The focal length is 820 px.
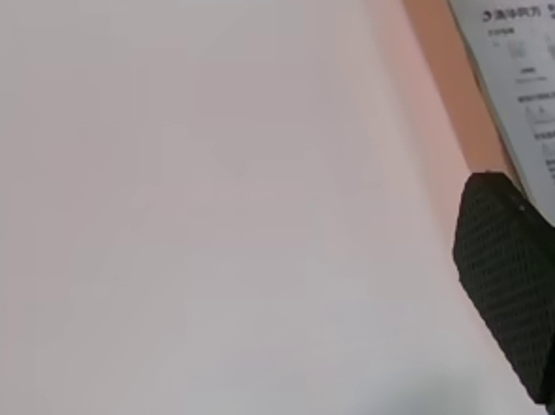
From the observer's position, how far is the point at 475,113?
0.42 meters

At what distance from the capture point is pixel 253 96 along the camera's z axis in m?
0.43

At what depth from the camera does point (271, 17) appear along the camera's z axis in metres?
0.46

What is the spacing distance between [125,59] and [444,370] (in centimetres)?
22.0

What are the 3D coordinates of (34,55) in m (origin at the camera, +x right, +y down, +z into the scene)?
(-0.127, -0.080, 0.413)

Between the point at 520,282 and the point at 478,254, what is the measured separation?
0.051ft

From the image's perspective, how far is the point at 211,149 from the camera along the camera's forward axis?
1.365 ft

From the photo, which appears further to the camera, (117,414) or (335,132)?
(335,132)

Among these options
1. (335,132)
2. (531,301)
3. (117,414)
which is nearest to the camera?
(531,301)

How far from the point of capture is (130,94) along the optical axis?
0.42m

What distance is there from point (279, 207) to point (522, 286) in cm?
28.0

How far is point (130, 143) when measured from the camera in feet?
1.33

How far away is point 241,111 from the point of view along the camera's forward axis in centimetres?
42.9

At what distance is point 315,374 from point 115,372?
90 mm

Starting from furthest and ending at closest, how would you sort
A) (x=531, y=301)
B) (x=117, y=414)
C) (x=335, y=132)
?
(x=335, y=132) → (x=117, y=414) → (x=531, y=301)

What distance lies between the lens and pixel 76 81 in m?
0.41

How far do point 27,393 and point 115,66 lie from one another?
0.570 ft

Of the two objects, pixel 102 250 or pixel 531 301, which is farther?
pixel 102 250

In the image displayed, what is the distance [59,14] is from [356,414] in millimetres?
252

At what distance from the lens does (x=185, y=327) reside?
1.234 feet

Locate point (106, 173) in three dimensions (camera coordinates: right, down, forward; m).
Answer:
(-0.085, -0.017, 0.397)

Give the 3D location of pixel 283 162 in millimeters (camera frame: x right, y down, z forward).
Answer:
(1, -23, 423)
